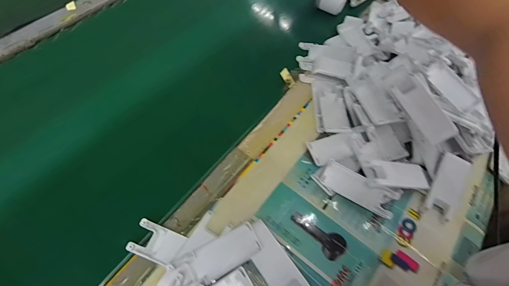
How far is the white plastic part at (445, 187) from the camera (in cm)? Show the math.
Edges: (467, 161), (444, 220)
Physical size ≈ 9.1 cm
Size in the image = √((467 − 444)² + (220 − 161)²) = 63 px
Focal length ≈ 290 px
Depth = focal length × physical size / size in the image = 290 × 9.1 / 63 = 41.9 cm
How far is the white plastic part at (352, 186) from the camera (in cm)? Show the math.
Edges: (312, 176), (392, 213)
Physical size ≈ 12.3 cm
Size in the image = √((392 − 312)² + (213 − 176)²) = 88 px
Depth = focal length × physical size / size in the image = 290 × 12.3 / 88 = 40.5 cm
